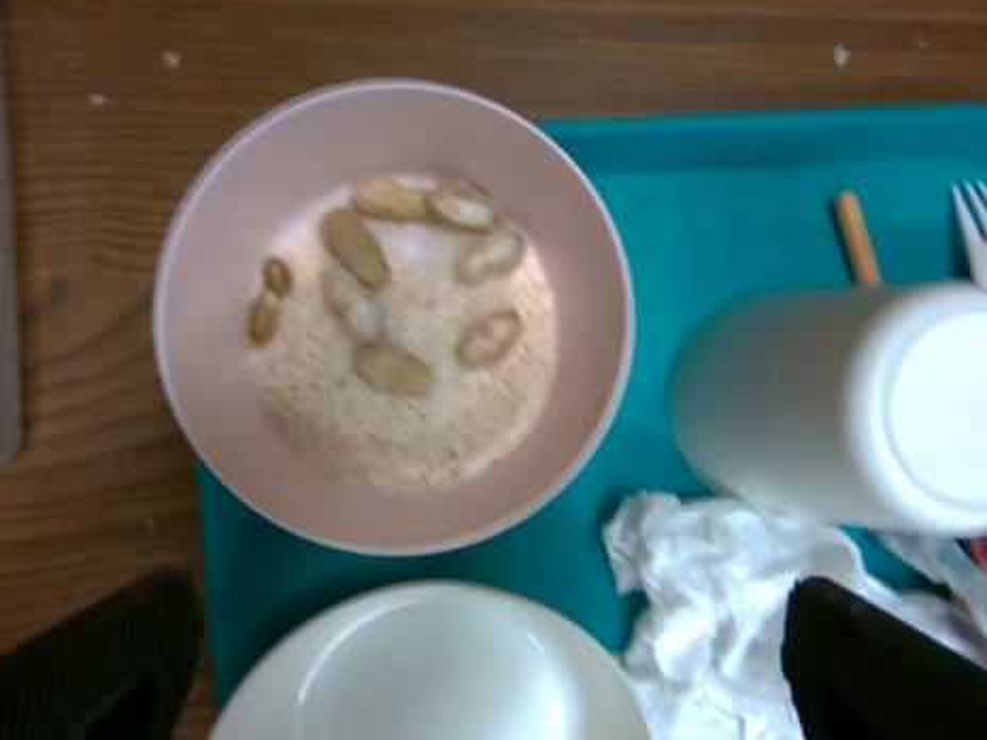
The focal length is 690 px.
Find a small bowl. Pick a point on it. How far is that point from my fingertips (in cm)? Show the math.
Where the fingertips would meet: at (488, 604), depth ≈ 9.5 cm
Small bowl: at (362, 130), depth ≈ 18.9 cm
Forward = object depth - fingertip depth = 18.9 - 9.5 = 9.4 cm
Right of the fingertips ≈ -3.6 cm
Down from the fingertips ≈ -9.6 cm
Total distance = sqrt(forward^2 + right^2 + down^2) = sqrt(9.4^2 + (-3.6)^2 + (-9.6)^2) = 13.9 cm
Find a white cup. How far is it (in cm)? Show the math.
Pixel: (879, 407)
Edge pixels: (875, 288), (875, 526)
Size in pixels = 526 - 288 = 238 px
Real size ≈ 5.6 cm
Distance from the camera = focal length * real size / size in pixels = 690 * 5.6 / 238 = 16.2 cm
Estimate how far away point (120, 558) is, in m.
0.212
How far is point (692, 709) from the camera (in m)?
0.215
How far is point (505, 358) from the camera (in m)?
0.212
